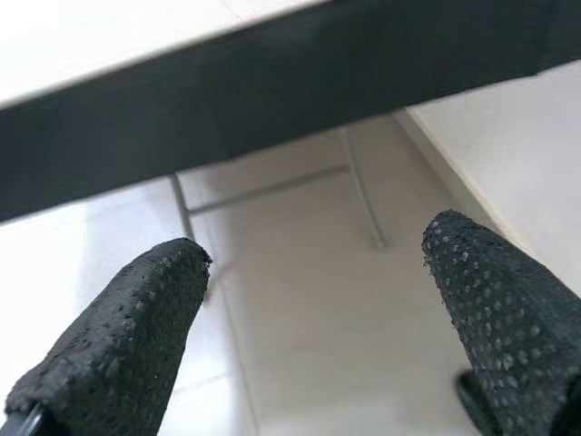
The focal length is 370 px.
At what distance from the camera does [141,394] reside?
63 millimetres

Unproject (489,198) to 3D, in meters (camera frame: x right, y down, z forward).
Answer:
(0.454, -0.033, 0.860)

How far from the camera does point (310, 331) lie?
873 mm

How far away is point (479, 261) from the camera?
0.243ft

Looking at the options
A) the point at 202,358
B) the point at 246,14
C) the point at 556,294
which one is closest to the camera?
the point at 556,294

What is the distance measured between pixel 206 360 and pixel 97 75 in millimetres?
765

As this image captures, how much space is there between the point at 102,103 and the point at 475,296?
0.297 meters

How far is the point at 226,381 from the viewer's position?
0.840 metres

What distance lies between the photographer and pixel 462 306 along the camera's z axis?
79mm

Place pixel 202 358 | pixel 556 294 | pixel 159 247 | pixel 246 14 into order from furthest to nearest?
pixel 202 358, pixel 246 14, pixel 159 247, pixel 556 294

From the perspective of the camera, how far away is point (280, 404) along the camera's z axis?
806 millimetres

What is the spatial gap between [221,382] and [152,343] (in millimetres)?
872

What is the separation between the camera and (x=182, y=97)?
292 mm

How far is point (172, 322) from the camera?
0.245 feet

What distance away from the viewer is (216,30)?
25.1cm

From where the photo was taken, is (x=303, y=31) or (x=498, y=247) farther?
(x=303, y=31)

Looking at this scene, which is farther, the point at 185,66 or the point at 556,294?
the point at 185,66

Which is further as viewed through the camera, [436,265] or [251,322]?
[251,322]

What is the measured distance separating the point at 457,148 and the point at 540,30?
0.665 meters

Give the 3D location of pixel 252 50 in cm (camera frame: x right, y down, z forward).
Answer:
(-3.4, -12.0, 26.9)

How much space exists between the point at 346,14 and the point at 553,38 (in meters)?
0.189

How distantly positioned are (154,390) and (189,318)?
2.2cm

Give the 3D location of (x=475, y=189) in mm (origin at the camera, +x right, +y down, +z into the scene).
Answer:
(437, -57, 898)
